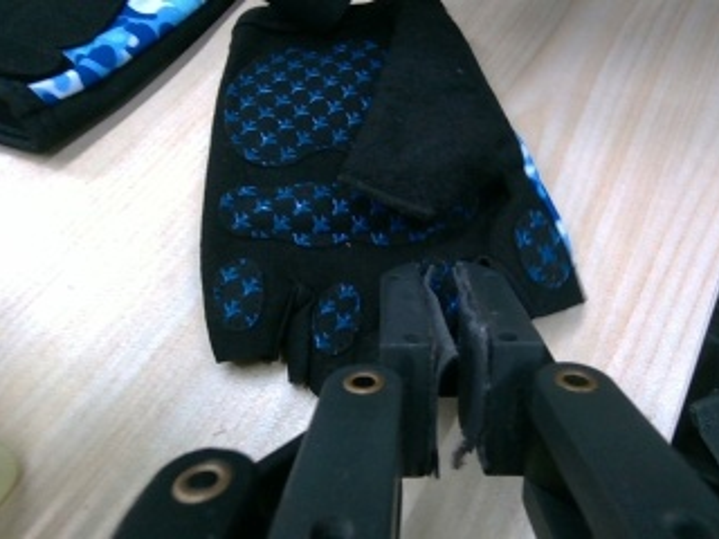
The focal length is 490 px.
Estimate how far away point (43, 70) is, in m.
0.14
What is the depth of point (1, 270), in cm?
12.7
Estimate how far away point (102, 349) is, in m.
0.12
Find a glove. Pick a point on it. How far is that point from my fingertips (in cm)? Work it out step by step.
Where the fingertips would meet: pixel (441, 301), depth: about 11.4 cm
Glove: pixel (362, 124), depth: about 12.6 cm
Ahead = object depth - fingertip depth = 12.6 - 11.4 = 1.2 cm
Right of the fingertips: about -1.9 cm
Down from the fingertips: about -4.5 cm
Straight-line distance = sqrt(ahead^2 + right^2 + down^2) = sqrt(1.2^2 + (-1.9)^2 + (-4.5)^2) = 5.0 cm
